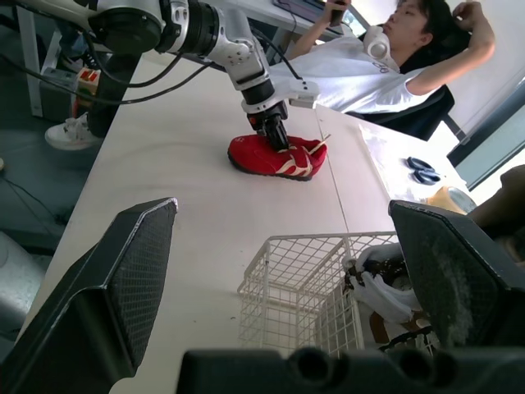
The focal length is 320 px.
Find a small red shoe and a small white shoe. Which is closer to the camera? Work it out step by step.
Small red shoe: at (252, 155), depth ≈ 48.9 cm
Small white shoe: at (70, 135), depth ≈ 105.8 cm
Comparison: 48.9 < 105.8
Closer: small red shoe
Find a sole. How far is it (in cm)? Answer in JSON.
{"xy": [234, 163], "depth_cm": 50.5}
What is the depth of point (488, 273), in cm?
6.1
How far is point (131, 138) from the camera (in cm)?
46.7
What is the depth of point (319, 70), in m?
0.992
